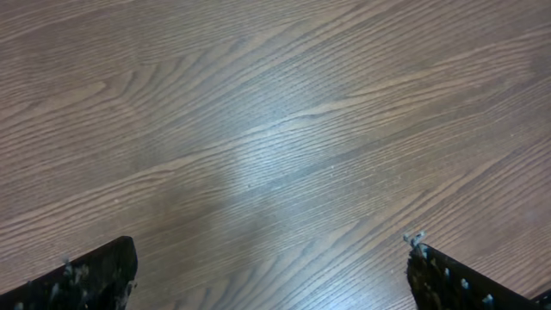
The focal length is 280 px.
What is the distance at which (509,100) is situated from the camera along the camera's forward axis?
421mm

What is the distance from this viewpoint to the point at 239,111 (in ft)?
1.196

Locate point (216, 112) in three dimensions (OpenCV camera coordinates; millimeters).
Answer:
(-77, -55, 360)

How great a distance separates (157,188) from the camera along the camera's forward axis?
343mm

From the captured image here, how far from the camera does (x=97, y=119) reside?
1.116 feet

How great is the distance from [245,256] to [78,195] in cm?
21.3

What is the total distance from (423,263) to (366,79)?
0.345 m

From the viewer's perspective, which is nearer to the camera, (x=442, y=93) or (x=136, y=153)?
(x=136, y=153)

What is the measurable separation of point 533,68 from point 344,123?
0.324 m

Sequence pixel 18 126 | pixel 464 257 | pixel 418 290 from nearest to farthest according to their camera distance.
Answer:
pixel 418 290 < pixel 18 126 < pixel 464 257

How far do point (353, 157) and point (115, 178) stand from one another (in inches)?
11.95

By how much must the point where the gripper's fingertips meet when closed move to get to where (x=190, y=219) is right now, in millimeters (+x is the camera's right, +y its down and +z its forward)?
(-105, 45, 250)

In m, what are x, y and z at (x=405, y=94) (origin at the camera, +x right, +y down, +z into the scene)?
(0.185, -0.087, 0.399)

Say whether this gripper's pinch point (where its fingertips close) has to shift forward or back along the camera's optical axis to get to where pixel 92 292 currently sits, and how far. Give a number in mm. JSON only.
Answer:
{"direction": "back", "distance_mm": 21}

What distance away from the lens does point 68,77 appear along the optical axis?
13.37 inches

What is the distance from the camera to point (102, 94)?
343 mm

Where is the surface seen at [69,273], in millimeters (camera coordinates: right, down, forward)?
(-50, 28, 66)

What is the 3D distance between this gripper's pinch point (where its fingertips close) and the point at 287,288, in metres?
0.294

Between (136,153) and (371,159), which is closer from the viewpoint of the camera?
(136,153)

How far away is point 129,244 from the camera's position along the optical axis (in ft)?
0.304

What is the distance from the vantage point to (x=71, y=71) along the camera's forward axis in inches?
13.41

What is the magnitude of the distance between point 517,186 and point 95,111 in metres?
0.594

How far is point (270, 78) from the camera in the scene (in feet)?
1.225

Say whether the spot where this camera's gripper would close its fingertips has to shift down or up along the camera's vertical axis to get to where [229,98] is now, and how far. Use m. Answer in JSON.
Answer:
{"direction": "up", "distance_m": 0.107}

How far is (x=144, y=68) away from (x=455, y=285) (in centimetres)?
38.1

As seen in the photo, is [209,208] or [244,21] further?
[244,21]

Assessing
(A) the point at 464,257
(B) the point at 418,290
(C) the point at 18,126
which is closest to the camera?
(B) the point at 418,290
